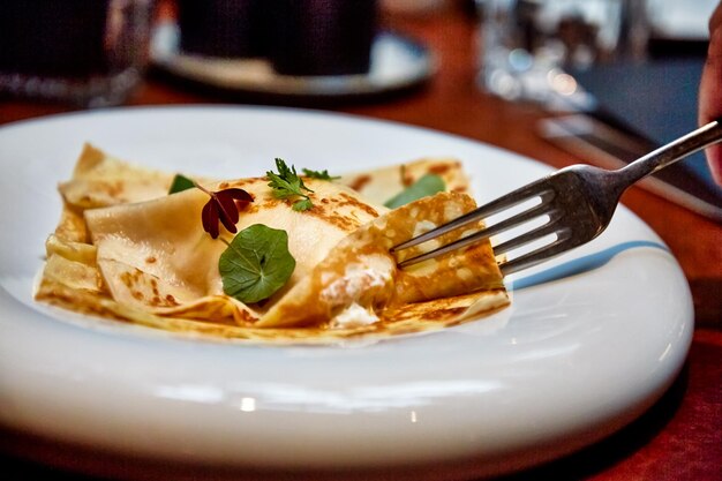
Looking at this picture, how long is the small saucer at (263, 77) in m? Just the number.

0.152

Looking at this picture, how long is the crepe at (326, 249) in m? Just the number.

0.137

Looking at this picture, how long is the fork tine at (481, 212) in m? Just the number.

0.050

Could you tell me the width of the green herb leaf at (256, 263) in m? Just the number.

0.024

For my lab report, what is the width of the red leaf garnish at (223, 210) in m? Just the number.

0.017

